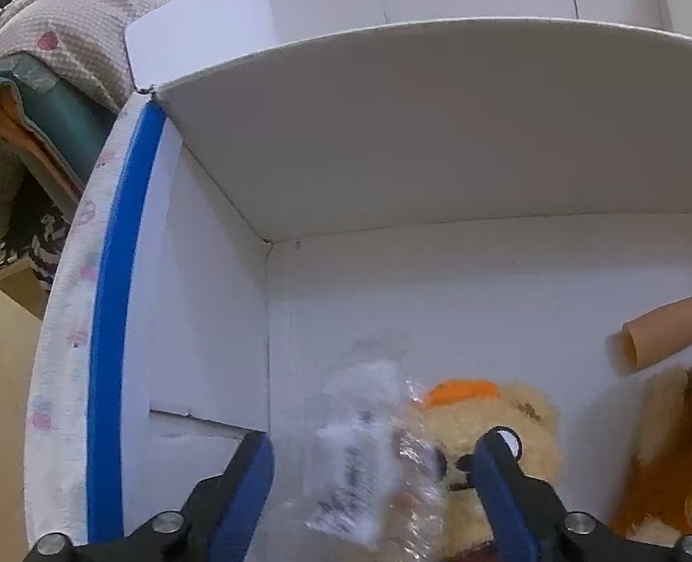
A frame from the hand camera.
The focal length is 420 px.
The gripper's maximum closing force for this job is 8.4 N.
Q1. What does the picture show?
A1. A gripper with black and blue fingers reaches into a white box holding plush toys, a clear plastic packet and a tan tube.

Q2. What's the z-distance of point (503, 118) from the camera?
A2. About 5.9 in.

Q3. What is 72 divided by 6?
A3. It is 12.

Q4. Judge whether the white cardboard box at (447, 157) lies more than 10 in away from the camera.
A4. Nope.

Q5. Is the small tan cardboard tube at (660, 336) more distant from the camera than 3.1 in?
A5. Yep.

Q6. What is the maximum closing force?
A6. The maximum closing force is 8.4 N.

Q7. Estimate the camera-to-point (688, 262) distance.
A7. About 7.1 in.

